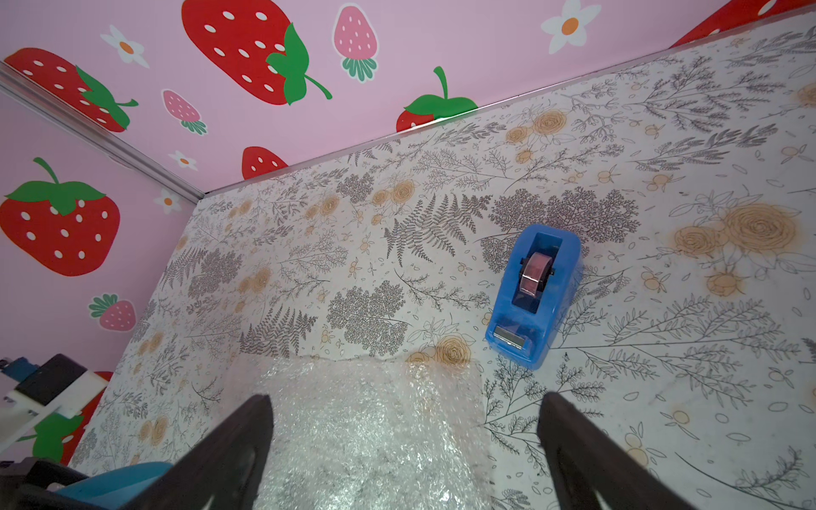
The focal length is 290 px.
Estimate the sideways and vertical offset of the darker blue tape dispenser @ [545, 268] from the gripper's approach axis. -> Right by 12.1 centimeters, down by 3.5 centimeters.
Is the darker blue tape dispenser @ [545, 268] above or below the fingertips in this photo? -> Above.
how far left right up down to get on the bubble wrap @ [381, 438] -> Left by 2.5 centimeters, down by 21.2 centimeters.
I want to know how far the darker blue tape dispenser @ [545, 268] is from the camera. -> 24.6 centimeters.
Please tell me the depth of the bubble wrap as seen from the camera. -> 30.1 centimeters.
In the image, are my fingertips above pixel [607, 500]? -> Yes.
